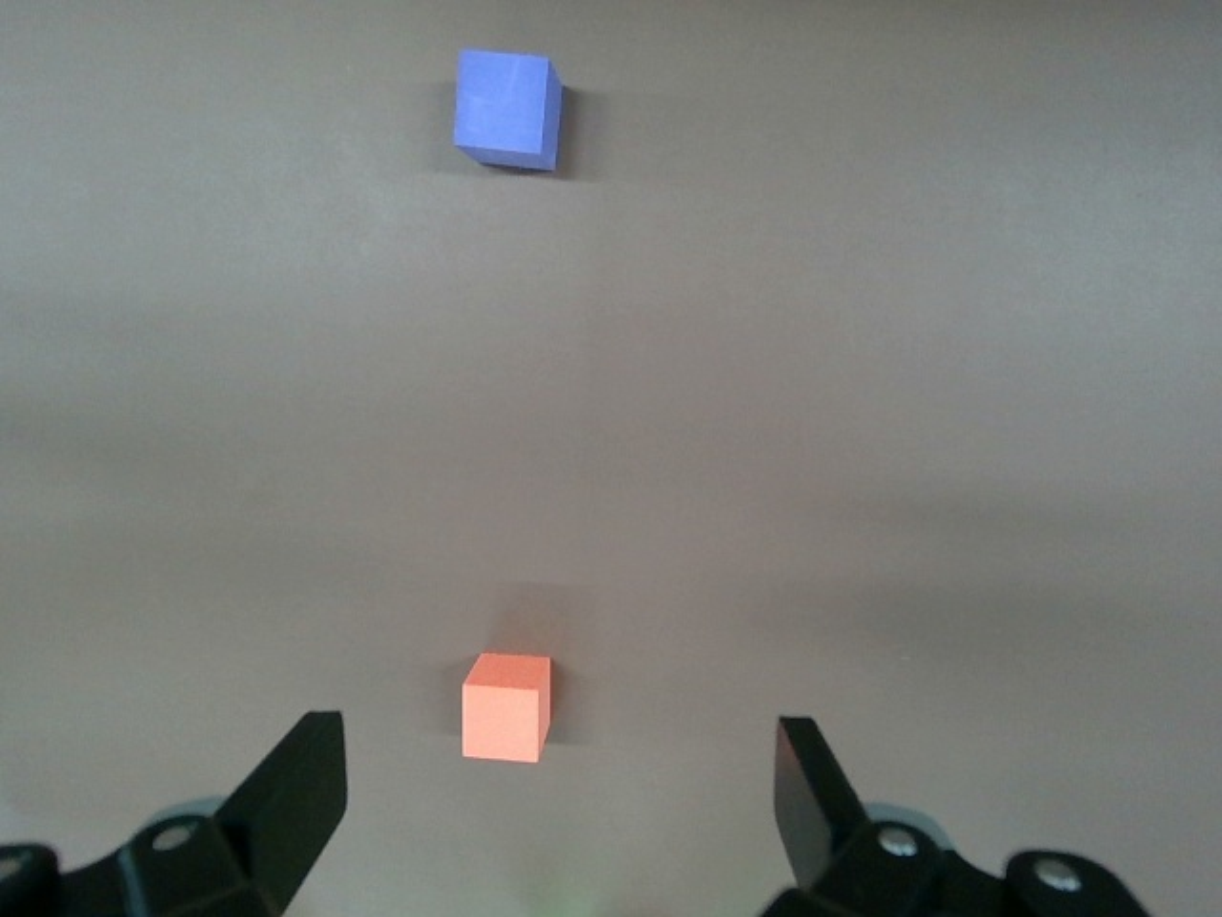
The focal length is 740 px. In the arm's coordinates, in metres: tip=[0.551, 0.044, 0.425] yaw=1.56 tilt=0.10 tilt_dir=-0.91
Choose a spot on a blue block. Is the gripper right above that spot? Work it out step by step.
Blue block: pixel (506, 109)
Spot straight below the gripper: (639, 440)
Error right in the picture: about -0.082 m
Error up in the picture: about 0.230 m
Picture right, in the arm's axes = (cos(yaw), sin(yaw)) = (cos(1.56), sin(1.56)) = (0.011, 1.000)
Picture up, in the arm's axes = (-sin(yaw), cos(yaw)) = (-1.000, 0.011)
Move = error right * picture right + error up * picture up = -0.082 * (0.011, 1.000) + 0.230 * (-1.000, 0.011) = (-0.231, -0.079) m
New position = tip + move = (0.551, 0.044) + (-0.231, -0.079) = (0.320, -0.035) m
Distance to move = sqrt((-0.231)^2 + (-0.079)^2) = 0.244 m
Lined up (within 0.02 m)? 0.244 >= 0.02, so no
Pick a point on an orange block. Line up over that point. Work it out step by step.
Orange block: pixel (506, 688)
Spot straight below the gripper: (639, 440)
Error right in the picture: about -0.103 m
Error up in the picture: about -0.188 m
Picture right, in the arm's axes = (cos(yaw), sin(yaw)) = (cos(1.56), sin(1.56)) = (0.011, 1.000)
Picture up, in the arm's axes = (-sin(yaw), cos(yaw)) = (-1.000, 0.011)
Move = error right * picture right + error up * picture up = -0.103 * (0.011, 1.000) + (-0.188) * (-1.000, 0.011) = (0.187, -0.105) m
New position = tip + move = (0.551, 0.044) + (0.187, -0.105) = (0.738, -0.061) m
Distance to move = sqrt(0.187^2 + (-0.105)^2) = 0.214 m
Lined up before the move (within 0.02 m)? 0.214 >= 0.02, so no
